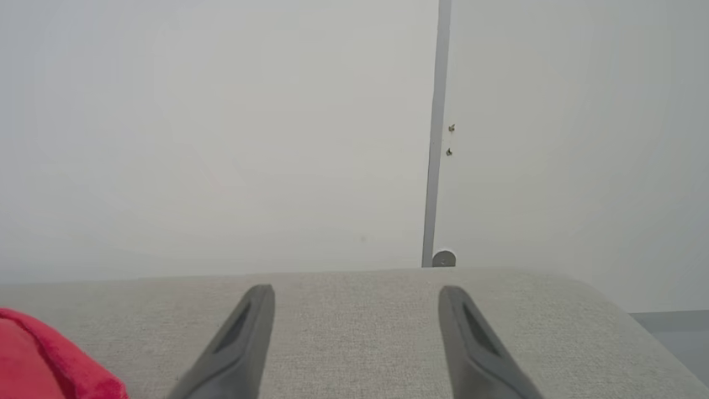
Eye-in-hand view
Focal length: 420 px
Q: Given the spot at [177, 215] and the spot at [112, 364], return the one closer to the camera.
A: spot at [112, 364]
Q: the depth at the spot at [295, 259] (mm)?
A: 671
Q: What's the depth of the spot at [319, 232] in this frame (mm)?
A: 658
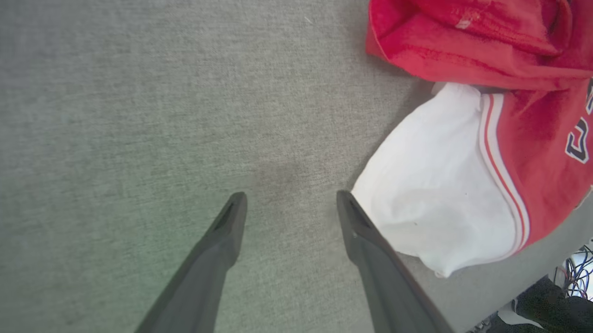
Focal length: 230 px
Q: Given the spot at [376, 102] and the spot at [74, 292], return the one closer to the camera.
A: spot at [74, 292]
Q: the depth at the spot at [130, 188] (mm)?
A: 101
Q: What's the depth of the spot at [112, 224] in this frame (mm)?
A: 99
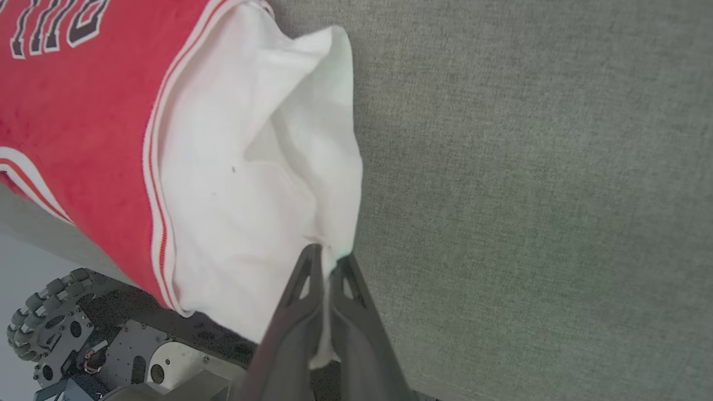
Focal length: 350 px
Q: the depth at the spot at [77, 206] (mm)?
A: 178
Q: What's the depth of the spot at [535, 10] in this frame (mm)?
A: 136
